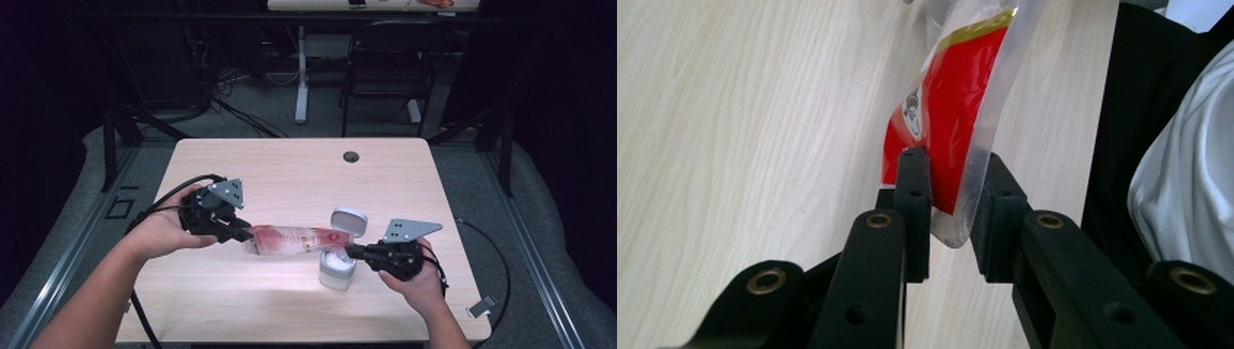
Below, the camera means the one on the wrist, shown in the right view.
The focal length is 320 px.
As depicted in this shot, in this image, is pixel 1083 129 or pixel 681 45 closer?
pixel 1083 129

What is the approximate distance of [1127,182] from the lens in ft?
1.215

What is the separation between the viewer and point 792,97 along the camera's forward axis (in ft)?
1.039

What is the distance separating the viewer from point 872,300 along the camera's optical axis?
54 mm

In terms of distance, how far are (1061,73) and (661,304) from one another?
0.438 m

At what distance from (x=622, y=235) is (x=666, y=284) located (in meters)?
0.066

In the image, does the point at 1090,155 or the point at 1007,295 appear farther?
the point at 1090,155

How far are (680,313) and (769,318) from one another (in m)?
0.319

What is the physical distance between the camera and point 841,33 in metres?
0.329

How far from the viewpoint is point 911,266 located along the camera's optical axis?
0.089 m

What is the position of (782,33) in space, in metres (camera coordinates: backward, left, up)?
(-0.329, 0.151, 0.149)

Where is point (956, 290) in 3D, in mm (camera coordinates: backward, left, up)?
(-284, -28, -104)

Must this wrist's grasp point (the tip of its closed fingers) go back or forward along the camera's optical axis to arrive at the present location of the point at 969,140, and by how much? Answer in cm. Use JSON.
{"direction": "back", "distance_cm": 2.0}

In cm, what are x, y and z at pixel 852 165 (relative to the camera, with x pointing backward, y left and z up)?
(-30.4, 7.1, 0.9)

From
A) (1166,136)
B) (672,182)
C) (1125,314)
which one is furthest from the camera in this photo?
(1166,136)

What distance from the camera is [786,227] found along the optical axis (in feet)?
0.966

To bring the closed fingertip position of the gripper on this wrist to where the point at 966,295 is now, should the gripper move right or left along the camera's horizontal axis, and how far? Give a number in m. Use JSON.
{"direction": "right", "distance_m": 0.027}

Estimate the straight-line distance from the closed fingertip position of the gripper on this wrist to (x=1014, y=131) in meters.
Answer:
0.216

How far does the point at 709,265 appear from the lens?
0.950ft

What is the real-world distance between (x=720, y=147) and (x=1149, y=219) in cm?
43.9

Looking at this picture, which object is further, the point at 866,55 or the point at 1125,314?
the point at 866,55

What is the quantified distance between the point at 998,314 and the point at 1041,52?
0.260 meters

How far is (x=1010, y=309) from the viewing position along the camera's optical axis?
0.921ft

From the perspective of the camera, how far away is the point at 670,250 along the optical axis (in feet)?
0.958

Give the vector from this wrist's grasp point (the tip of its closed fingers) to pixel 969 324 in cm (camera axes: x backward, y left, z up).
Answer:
(-16.7, -2.9, -13.1)

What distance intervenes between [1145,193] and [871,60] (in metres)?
0.323

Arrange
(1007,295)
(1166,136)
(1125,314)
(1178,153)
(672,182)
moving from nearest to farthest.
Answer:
(1125,314)
(1007,295)
(672,182)
(1178,153)
(1166,136)
